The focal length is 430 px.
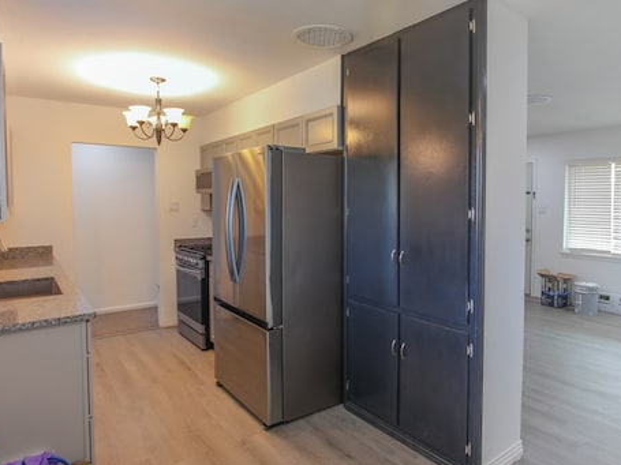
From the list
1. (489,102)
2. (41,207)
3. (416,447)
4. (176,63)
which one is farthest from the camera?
(41,207)

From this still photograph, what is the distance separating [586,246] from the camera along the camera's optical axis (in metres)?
5.76

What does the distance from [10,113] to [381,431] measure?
451 centimetres

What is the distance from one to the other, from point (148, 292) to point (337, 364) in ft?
13.0

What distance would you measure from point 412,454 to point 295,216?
162 centimetres

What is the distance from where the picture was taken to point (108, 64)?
3.39m

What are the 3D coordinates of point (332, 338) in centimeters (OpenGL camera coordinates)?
(16, -76, -308)

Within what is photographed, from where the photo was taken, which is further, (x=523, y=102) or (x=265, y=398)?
(x=265, y=398)

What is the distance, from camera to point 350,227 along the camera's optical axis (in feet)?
9.78

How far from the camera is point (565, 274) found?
228 inches

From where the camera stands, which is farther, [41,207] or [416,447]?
[41,207]

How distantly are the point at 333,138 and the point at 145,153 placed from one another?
3.79 m

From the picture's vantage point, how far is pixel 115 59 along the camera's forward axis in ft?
10.7

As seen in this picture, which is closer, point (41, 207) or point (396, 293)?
point (396, 293)

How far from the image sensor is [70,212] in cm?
481

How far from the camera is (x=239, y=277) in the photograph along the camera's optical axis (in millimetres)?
3124

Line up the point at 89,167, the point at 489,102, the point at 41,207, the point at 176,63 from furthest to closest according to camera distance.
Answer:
1. the point at 89,167
2. the point at 41,207
3. the point at 176,63
4. the point at 489,102

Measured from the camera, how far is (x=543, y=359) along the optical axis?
12.7ft

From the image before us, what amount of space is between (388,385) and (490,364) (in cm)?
74

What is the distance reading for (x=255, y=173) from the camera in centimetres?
288

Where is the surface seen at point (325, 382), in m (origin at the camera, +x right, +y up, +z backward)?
(0.12, -1.06, -3.06)

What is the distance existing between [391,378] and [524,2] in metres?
2.25

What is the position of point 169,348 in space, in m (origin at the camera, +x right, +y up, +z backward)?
(-1.39, -1.16, -4.52)
